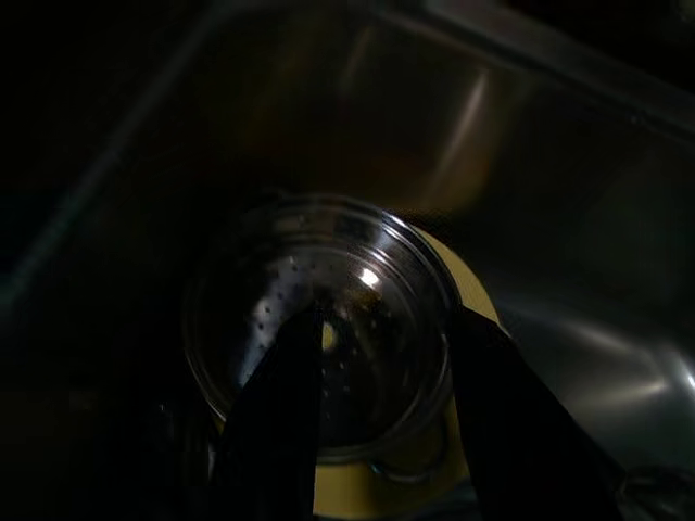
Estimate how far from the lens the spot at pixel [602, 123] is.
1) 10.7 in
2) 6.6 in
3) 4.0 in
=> 1
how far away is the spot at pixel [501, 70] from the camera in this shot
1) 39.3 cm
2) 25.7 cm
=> 2
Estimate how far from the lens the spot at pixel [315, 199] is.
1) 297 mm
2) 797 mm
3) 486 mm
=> 1
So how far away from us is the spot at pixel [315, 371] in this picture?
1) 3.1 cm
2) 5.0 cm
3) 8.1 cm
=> 3
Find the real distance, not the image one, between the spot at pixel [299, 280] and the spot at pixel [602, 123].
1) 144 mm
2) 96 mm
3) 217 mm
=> 3
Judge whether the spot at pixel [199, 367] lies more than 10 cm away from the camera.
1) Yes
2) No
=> 1
